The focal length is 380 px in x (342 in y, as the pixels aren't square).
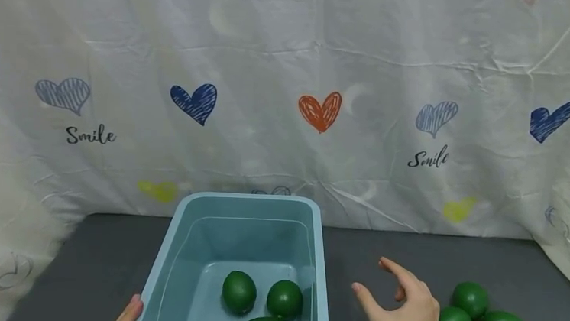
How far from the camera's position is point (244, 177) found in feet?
2.371

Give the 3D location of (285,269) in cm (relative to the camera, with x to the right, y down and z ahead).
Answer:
(0.2, 23.0, 71.1)

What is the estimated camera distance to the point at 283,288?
2.010ft

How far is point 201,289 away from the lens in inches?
25.41

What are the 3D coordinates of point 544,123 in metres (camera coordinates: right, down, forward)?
(0.440, -0.069, 0.625)

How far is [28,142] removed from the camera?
2.164 ft

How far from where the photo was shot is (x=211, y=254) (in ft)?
2.281

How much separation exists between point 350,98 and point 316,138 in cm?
9.4

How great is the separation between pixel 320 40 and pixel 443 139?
29.1 cm

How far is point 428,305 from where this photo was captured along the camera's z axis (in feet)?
1.475

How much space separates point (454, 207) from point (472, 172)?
3.76 inches

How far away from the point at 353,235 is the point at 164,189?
416 millimetres

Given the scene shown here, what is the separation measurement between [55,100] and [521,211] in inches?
34.10

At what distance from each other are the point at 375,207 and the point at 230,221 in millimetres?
303

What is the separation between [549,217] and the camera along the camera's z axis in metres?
0.725

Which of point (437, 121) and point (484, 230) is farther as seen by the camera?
point (484, 230)

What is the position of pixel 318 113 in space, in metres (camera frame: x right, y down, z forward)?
(0.055, -0.086, 0.619)

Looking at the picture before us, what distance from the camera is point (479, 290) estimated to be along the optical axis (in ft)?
2.080

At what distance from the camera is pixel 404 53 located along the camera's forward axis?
0.531m
